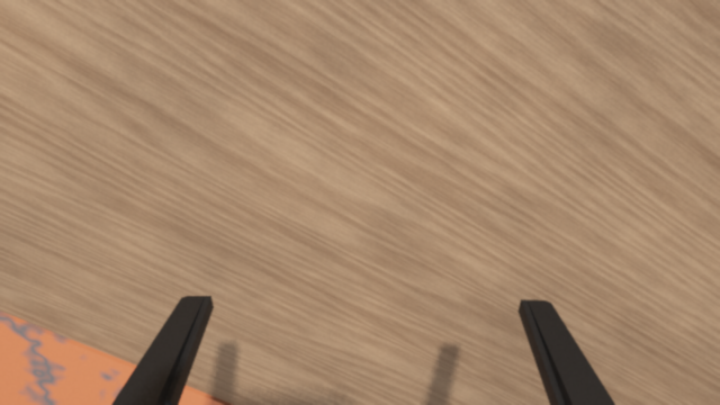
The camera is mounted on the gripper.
[request] In this image, is the spot at (158, 105) over 30 cm away from the camera? Return a boolean.
[reply] False
[request] From the camera, how far is the spot at (279, 183), in centimeters?
[reply] 16.6 cm
[request] At what distance from the camera does the spot at (237, 188) appear, in centimeters?
[reply] 16.8 cm
[request] How far is the spot at (457, 129) located from the spot at (663, 143), in centimeters?
[reply] 6.3 cm
[request] What's the depth of the spot at (241, 324) in this frame, in centimeters?
[reply] 19.9 cm
[request] The spot at (663, 143) and the spot at (78, 239): which is further from the camera?
[reply] The spot at (78, 239)
